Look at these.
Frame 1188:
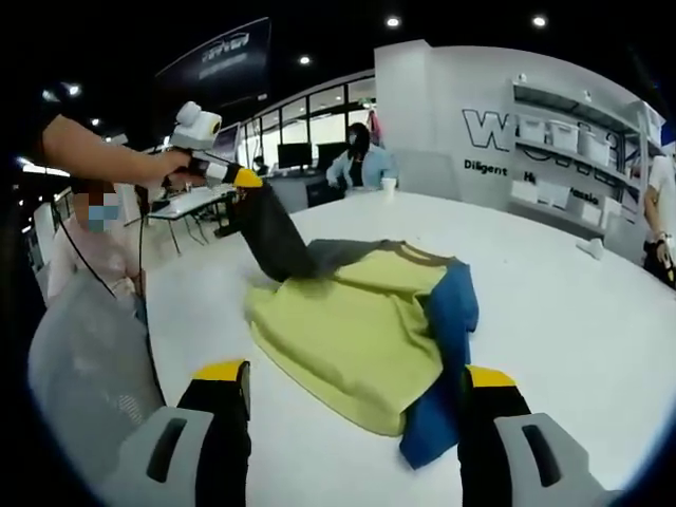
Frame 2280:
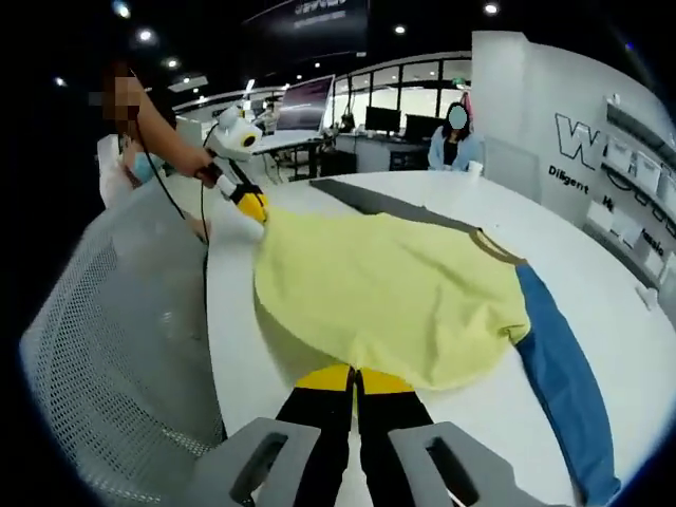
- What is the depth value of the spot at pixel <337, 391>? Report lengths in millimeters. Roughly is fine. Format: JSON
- {"value_mm": 81}
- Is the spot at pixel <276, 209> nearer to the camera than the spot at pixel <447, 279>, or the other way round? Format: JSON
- {"value": "spot at pixel <447, 279>"}
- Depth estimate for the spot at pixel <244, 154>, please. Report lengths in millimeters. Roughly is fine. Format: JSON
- {"value_mm": 310}
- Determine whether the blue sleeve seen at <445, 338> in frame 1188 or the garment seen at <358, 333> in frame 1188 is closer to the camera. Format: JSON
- {"value": "blue sleeve"}
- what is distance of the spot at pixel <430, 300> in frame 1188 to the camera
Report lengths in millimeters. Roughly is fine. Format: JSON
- {"value_mm": 240}
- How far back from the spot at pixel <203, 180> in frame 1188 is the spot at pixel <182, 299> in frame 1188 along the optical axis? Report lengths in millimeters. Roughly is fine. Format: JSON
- {"value_mm": 47}
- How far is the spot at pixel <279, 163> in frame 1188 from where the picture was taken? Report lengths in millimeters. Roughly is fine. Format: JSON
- {"value_mm": 2595}
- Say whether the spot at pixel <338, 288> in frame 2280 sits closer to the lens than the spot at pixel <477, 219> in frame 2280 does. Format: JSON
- {"value": true}
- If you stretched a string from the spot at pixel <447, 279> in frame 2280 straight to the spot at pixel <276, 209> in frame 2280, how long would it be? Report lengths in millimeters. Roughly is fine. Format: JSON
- {"value_mm": 278}
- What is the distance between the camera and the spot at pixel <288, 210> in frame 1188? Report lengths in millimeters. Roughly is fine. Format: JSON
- {"value_mm": 2424}
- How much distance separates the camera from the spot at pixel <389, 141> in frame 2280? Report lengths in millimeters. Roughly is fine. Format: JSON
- {"value_mm": 2073}
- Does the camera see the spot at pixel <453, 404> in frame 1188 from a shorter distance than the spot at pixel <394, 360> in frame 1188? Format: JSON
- {"value": true}
